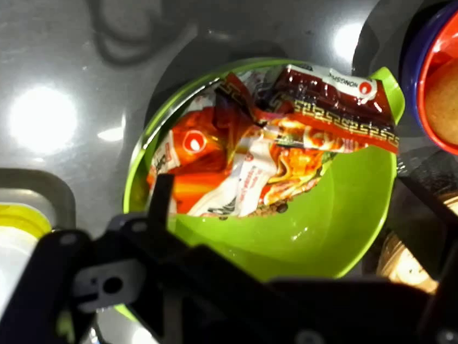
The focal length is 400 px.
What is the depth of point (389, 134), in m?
0.221
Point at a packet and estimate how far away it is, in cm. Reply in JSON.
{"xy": [257, 136], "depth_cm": 20.5}
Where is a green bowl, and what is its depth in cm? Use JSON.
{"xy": [311, 241], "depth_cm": 34.4}
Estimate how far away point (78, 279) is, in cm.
9.6
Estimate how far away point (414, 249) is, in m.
0.142
